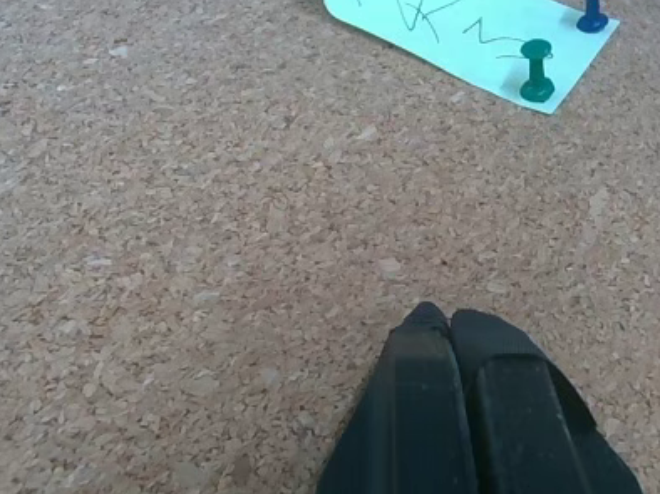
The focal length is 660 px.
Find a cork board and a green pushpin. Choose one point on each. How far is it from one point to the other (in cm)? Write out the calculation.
Cork board: at (163, 198), depth ≈ 12.1 cm
Green pushpin: at (538, 87), depth ≈ 15.0 cm
Gap in the image plane ≈ 8.1 cm
Depth gap = 15.0 - 12.1 = 2.9 cm
Straight-line distance = √(gap in the image plane² + depth gap²) = √(8.1² + 2.9²) = 8.6 cm
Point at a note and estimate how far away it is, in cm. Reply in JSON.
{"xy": [431, 4], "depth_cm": 17.2}
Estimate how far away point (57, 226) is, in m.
0.114
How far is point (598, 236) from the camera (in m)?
0.126
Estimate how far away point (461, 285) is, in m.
0.115
